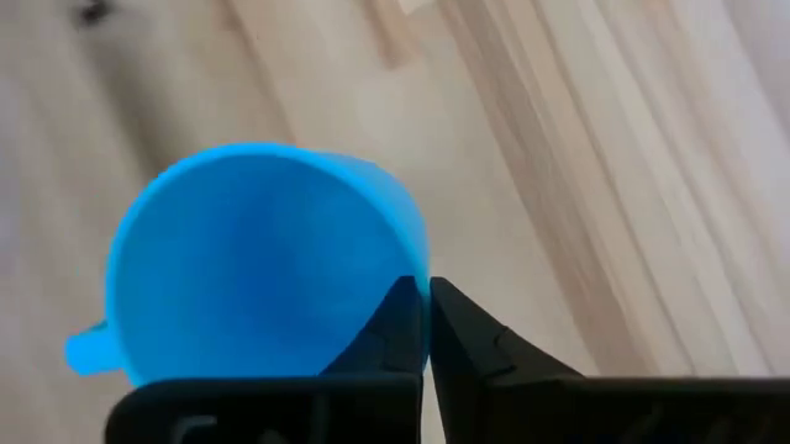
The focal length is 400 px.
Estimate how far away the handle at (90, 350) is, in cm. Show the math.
True size ≈ 1.3 cm
Edge pixels: (82, 333), (101, 371)
Apparent size = √((101 - 82)² + (371 - 333)²) = 42 px
Depth = focal length · true size / apparent size = 400 · 1.3 / 42 = 12.4 cm
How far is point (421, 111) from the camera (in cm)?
25.2
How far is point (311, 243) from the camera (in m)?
0.158
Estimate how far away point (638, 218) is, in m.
0.240
